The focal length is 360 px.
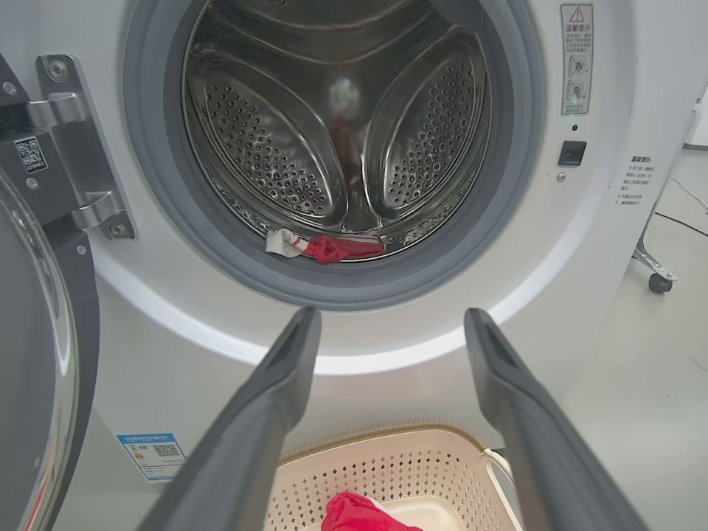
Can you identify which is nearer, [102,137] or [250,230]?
[102,137]

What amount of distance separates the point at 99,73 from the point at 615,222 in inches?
16.62

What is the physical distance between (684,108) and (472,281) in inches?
8.87

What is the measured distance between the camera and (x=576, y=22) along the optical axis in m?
0.243

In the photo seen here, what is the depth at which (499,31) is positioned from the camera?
0.243 metres

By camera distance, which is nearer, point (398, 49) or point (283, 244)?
point (398, 49)

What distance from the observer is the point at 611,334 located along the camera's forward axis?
2.431 ft

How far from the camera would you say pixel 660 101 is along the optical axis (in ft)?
0.830

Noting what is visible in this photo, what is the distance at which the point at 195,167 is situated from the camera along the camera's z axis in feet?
1.058

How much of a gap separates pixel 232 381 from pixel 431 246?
247mm

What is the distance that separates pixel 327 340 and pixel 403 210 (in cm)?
16.0

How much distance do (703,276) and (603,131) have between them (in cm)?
109.9

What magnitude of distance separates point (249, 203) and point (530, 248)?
0.913 ft

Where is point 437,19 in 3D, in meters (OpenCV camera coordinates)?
(0.063, -0.187, 0.274)

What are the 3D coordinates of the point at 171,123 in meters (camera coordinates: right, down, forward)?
(-0.135, -0.105, 0.288)

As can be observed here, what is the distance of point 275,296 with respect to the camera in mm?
355

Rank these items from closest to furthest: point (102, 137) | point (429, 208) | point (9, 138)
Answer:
point (9, 138), point (102, 137), point (429, 208)

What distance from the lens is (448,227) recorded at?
35.5 centimetres

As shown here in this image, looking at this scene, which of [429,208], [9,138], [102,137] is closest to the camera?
[9,138]

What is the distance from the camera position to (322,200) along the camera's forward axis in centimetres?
38.4

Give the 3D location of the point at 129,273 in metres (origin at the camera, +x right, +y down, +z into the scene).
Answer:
(-0.194, 0.008, 0.334)

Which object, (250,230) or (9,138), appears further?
(250,230)

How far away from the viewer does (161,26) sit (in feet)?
0.819
